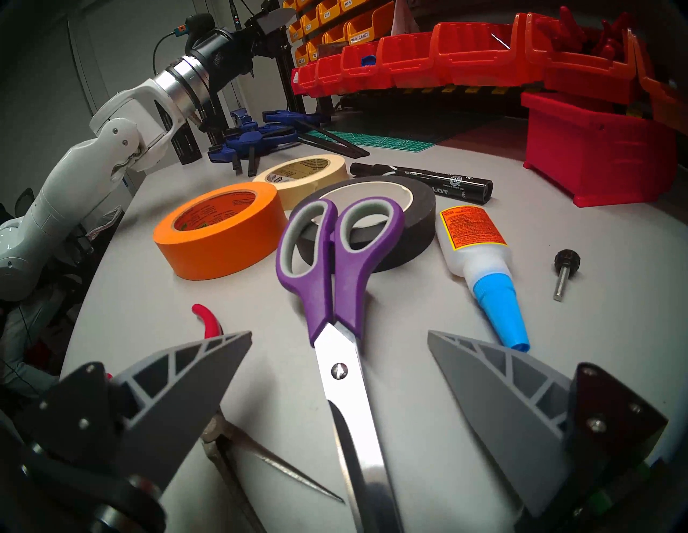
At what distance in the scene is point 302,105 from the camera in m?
0.72

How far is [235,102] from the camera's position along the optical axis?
201.3cm

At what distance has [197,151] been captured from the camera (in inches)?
27.86

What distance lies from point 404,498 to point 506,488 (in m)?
0.04

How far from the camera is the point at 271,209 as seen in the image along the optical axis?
20.8 cm

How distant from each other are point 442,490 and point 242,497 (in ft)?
0.23

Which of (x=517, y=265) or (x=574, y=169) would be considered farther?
(x=574, y=169)

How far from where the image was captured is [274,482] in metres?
0.09

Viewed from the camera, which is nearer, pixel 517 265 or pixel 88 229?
pixel 517 265

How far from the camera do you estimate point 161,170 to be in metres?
0.75

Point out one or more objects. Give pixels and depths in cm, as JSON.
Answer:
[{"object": "black tape roll", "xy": [417, 223], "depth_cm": 16.0}]

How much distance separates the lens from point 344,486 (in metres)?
0.08

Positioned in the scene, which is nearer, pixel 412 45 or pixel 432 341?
pixel 432 341

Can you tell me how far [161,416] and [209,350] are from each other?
27 mm

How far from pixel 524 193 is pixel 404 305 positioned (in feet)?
0.55

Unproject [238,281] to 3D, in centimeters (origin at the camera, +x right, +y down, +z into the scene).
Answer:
(-7.7, 1.3, 19.4)

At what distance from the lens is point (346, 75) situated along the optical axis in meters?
0.41

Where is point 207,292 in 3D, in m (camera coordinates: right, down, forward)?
(-0.100, 0.021, 0.191)
